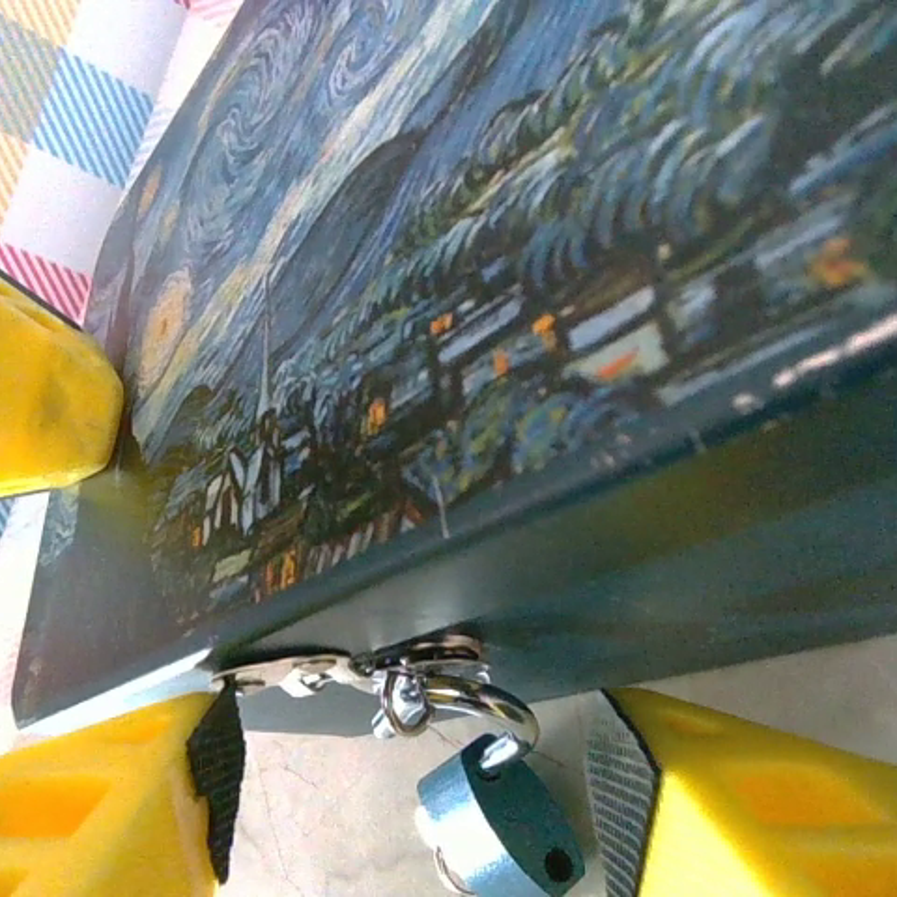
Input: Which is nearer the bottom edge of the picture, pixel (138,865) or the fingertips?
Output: Pixel (138,865) is closer to the bottom edge than the fingertips.
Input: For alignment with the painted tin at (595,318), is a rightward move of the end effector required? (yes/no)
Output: Yes.
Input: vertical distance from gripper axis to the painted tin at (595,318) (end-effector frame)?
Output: Up by 59 millimeters.
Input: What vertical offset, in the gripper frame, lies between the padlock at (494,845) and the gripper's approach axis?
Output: Down by 28 millimeters.
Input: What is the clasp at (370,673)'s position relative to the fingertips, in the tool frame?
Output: Left by 5 millimeters, up by 10 millimeters and back by 1 millimeter.
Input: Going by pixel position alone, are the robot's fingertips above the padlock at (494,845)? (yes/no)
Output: Yes.
